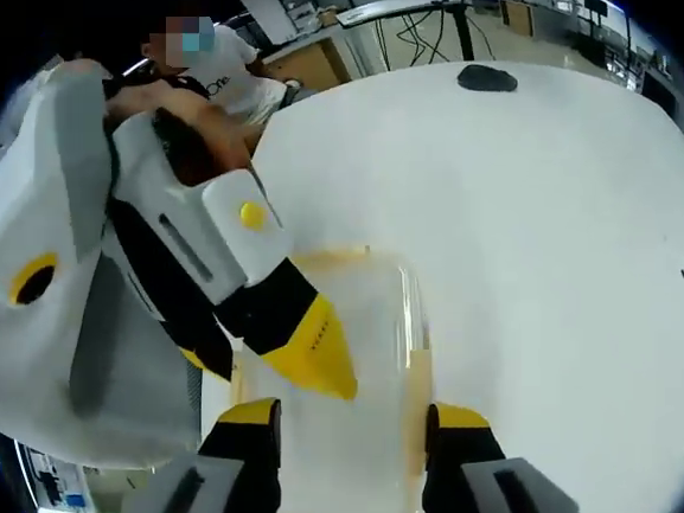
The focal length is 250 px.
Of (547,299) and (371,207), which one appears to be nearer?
(547,299)

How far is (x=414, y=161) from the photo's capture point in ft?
0.833

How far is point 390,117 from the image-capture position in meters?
0.312

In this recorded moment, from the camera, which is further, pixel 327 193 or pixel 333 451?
pixel 327 193

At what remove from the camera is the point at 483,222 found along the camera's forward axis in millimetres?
193

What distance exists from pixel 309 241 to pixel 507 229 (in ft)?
0.627

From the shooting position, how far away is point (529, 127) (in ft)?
0.720

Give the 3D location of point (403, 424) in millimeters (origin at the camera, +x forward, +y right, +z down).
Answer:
(144, 43, 119)

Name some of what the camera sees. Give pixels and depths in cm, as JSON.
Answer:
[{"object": "translucent lid", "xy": [351, 460], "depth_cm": 14.2}]

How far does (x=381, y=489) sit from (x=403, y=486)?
0.018m

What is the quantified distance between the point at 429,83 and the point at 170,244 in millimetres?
447

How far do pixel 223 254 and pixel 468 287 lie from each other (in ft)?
0.567

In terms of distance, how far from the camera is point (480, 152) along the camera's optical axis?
229 mm

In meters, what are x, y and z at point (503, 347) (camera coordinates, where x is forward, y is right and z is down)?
(0.143, 0.116, 0.063)

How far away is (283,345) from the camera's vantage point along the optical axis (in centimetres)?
7.6

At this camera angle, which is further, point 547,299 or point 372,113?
point 372,113

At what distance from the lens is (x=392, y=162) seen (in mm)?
263

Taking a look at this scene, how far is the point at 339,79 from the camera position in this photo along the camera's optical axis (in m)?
1.500
